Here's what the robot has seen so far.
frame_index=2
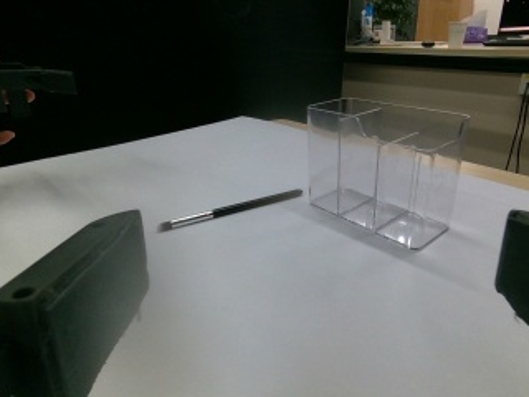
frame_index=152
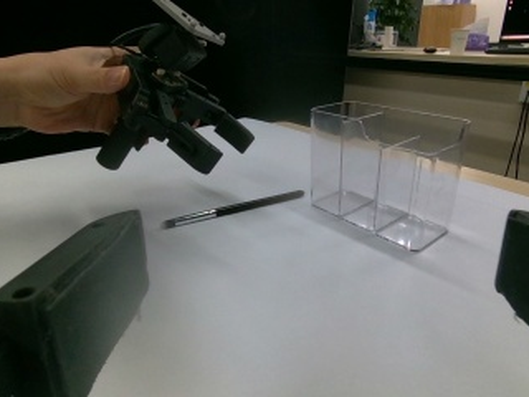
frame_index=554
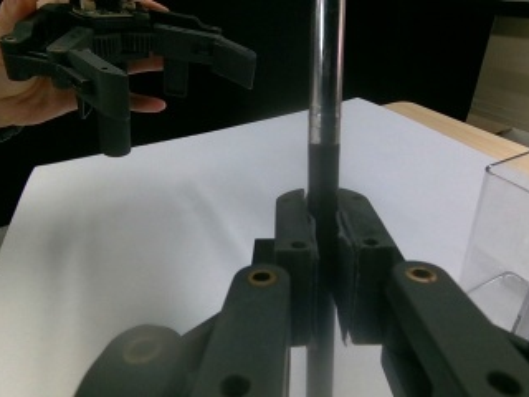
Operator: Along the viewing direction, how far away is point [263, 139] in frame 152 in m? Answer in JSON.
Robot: {"result_m": 0.602}
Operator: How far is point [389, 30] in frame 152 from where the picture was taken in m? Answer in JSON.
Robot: {"result_m": 1.939}
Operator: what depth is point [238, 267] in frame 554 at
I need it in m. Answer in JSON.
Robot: {"result_m": 0.283}
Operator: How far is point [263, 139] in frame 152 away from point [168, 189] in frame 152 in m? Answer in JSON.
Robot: {"result_m": 0.225}
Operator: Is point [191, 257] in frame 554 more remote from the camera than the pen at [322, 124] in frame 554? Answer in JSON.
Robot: {"result": true}
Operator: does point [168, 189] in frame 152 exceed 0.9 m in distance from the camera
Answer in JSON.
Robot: {"result": false}
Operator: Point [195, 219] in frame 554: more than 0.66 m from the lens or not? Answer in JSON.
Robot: {"result": false}
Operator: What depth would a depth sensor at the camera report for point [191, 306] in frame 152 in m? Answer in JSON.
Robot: {"result_m": 0.244}
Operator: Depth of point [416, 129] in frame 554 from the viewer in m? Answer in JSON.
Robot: {"result_m": 0.466}
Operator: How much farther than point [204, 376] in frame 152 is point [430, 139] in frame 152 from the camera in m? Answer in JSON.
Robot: {"result_m": 0.105}
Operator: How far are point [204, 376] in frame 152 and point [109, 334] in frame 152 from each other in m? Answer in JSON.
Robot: {"result_m": 0.140}
